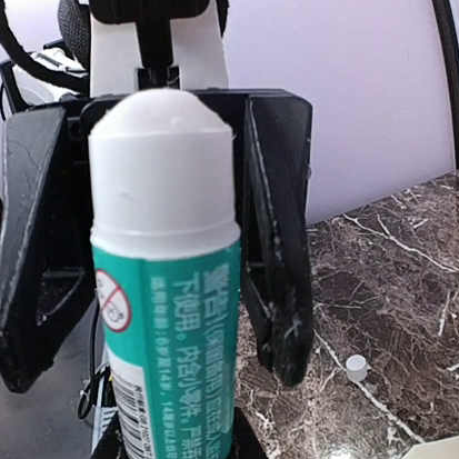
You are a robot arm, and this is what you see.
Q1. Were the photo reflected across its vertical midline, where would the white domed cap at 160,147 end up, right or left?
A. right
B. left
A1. A.

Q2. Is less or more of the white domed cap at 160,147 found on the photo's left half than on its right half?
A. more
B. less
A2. A.

